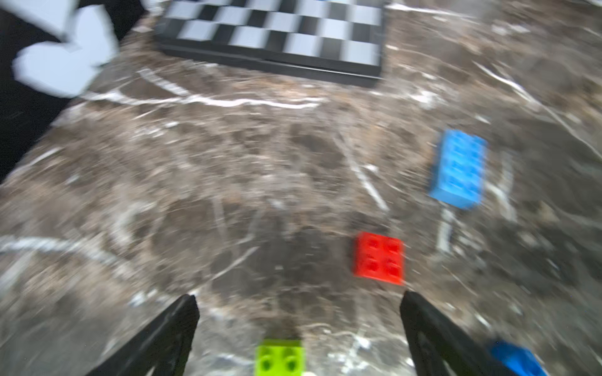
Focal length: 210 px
Operator: How much approach distance remains between the fingertips and the red brick seen at 378,257?
Options: 0.06 m | 0.04 m | 0.09 m | 0.14 m
Robot: 0.06 m
Operator: What movement along the gripper's own three axes takes its tips to the long blue brick seen at 457,169?
Options: 0.14 m to the right, 0.01 m up, 0.11 m forward | 0.14 m to the left, 0.01 m up, 0.11 m forward
Robot: 0.14 m to the right, 0.01 m up, 0.11 m forward
Operator: where's the lime brick seen at 280,358 from the tool tip, lateral vertical and depth
Options: 0.01 m to the left, 0.07 m down, 0.01 m forward | 0.01 m to the left, 0.07 m up, 0.01 m forward
Robot: 0.01 m to the left, 0.07 m down, 0.01 m forward
